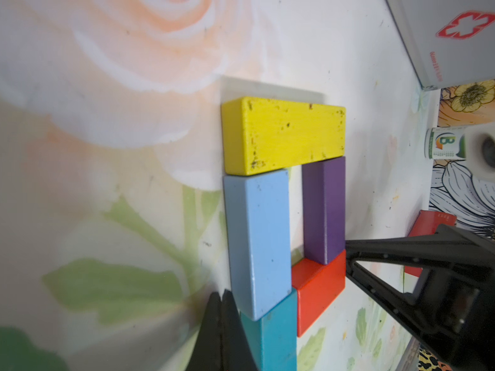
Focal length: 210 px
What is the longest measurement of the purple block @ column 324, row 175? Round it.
Roughly 0.06 m at its longest.
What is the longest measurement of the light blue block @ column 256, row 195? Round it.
Roughly 0.06 m at its longest.
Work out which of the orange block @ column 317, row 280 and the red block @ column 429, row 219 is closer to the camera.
The orange block, by the look of it.
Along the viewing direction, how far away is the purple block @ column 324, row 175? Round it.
The camera is 0.12 m from the purple block @ column 324, row 175.
